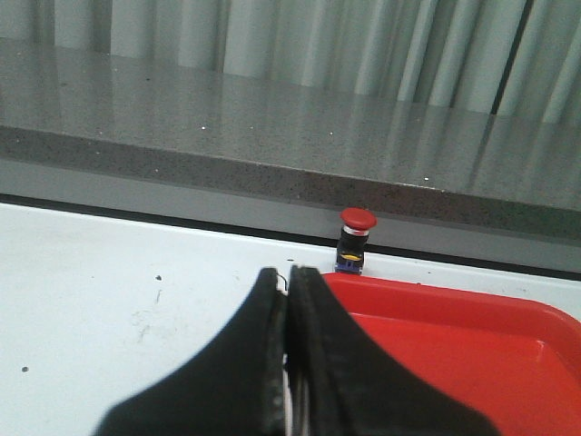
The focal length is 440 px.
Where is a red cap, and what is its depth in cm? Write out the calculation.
Location: (358, 218)
Edge pixels: (340, 215), (376, 222)
Size in the image = sqrt((376 - 340)^2 + (222 - 215)^2) = 37 px
Actual size: about 3.7 cm
Distance = focal length * actual size / size in the image = 440 * 3.7 / 37 = 44.0 cm
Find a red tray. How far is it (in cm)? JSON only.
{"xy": [503, 354], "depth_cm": 40.8}
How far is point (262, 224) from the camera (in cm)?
55.3
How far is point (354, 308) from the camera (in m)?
0.43
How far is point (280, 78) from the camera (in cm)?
112.0
